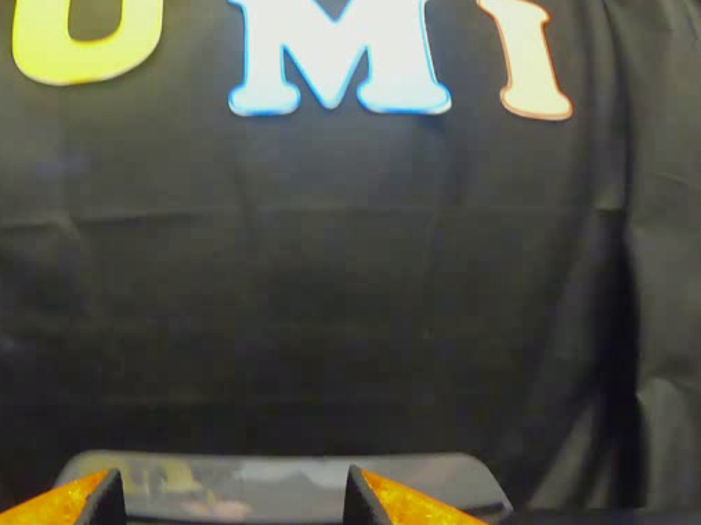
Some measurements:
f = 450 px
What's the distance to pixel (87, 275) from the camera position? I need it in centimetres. Close to 63.5 cm.
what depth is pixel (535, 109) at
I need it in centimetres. It's roughly 71.5 cm from the lens.
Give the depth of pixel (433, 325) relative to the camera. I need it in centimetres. Roughly 76.5 cm from the viewpoint.
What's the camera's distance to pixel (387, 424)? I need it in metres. 0.798 m, roughly.
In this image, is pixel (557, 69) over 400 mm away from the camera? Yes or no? Yes
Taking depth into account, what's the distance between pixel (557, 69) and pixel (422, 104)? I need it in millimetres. Straight line: 321 mm.
